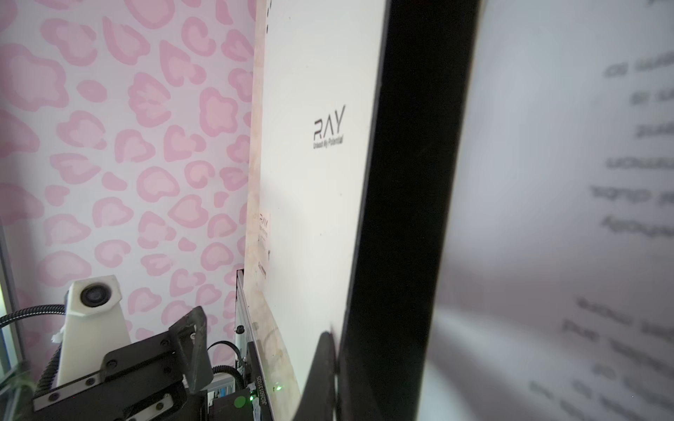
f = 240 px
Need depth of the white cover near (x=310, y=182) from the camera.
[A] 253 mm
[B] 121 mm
B
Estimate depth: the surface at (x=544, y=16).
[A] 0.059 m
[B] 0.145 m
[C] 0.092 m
A
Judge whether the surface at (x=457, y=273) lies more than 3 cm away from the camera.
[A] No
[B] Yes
B
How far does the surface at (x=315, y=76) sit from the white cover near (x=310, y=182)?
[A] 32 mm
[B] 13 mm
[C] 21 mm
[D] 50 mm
D
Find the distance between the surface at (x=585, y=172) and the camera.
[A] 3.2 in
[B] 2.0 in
B
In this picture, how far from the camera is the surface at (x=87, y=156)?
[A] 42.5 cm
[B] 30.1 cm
A
